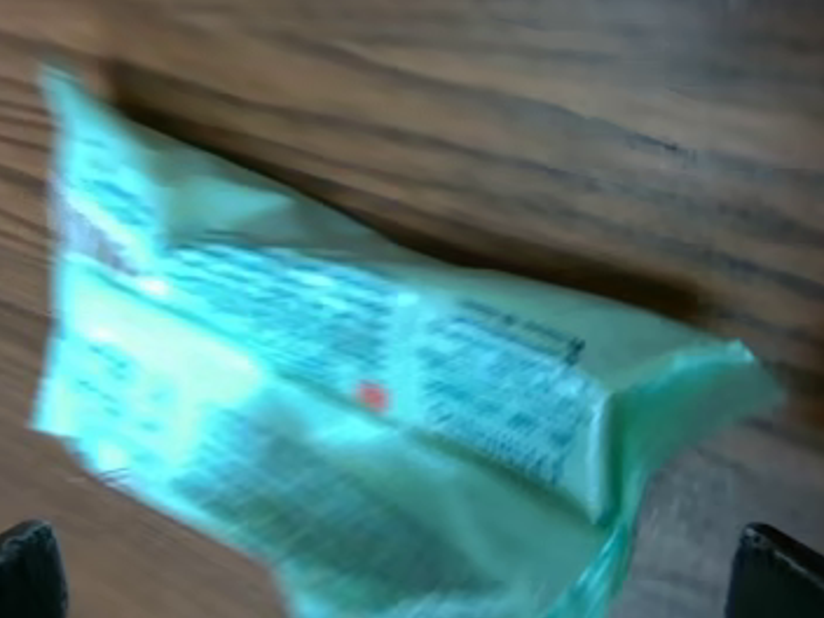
Question: What's the remaining forward stroke to the packet? Round it. Tell me briefly.
Answer: Roughly 1 inch ahead of the tips.

